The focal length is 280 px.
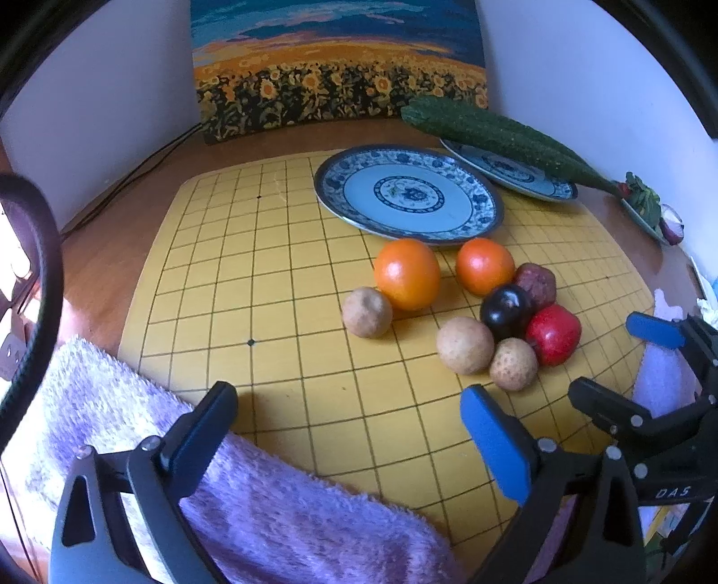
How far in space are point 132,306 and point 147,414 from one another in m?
0.086

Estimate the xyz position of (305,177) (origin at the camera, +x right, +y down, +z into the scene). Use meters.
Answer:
(-0.036, -0.111, 0.218)

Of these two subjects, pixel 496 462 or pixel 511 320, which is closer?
pixel 496 462

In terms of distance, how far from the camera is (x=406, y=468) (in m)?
0.094

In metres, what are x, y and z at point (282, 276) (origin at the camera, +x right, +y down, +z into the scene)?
(-0.036, -0.017, 0.152)

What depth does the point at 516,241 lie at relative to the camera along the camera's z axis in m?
0.174

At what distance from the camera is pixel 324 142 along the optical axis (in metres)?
0.280

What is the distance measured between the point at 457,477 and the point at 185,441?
0.101 m

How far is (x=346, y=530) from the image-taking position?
0.239ft

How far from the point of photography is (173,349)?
4.87 inches

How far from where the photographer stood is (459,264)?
5.33 inches

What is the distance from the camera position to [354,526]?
0.074 metres

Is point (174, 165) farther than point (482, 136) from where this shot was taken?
Yes

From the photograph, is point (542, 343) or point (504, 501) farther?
point (542, 343)

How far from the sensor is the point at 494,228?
15.6 centimetres

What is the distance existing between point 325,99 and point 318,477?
42.3cm

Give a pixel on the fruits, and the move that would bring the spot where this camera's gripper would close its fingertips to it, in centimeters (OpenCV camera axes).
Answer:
[465,344], offset (4.9, -1.9, -2.7)

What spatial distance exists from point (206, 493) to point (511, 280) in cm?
17.3
